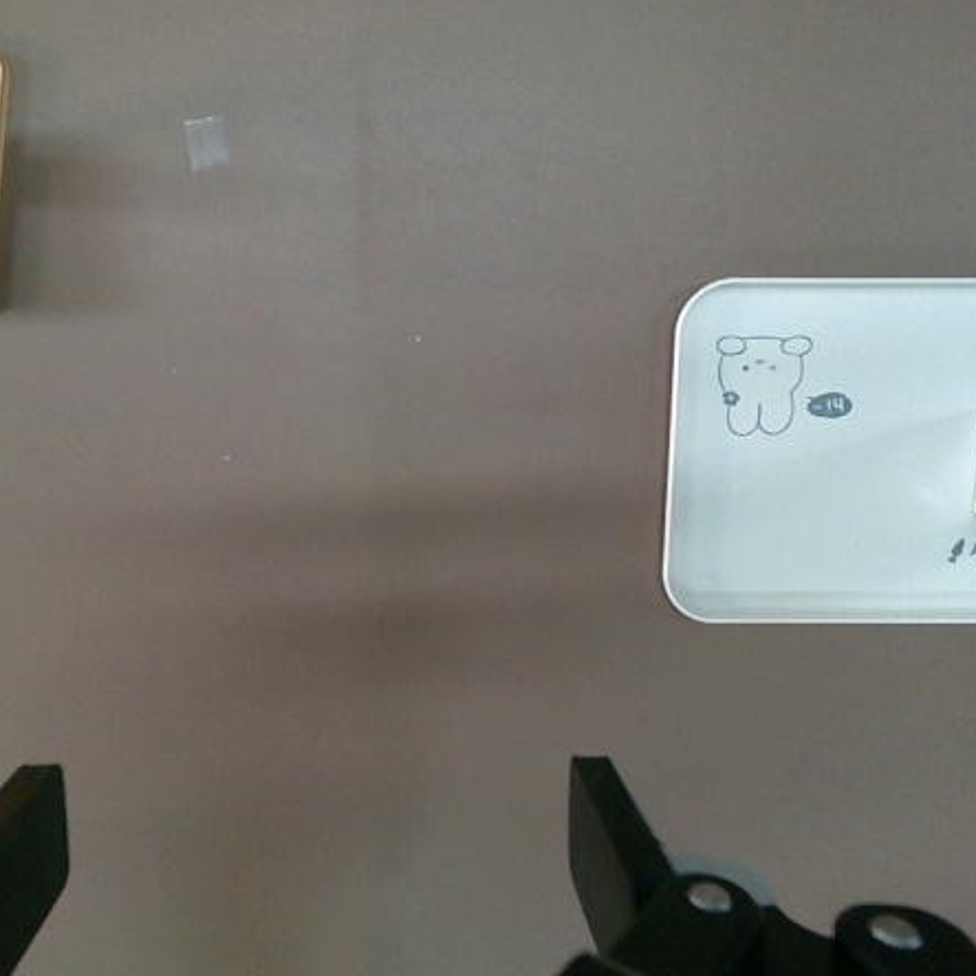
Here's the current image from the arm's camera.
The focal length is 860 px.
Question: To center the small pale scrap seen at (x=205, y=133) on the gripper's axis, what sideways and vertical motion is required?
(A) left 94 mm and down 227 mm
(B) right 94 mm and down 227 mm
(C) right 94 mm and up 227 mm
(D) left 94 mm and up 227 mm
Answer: D

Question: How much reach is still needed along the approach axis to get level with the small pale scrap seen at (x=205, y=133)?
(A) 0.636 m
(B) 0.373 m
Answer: B

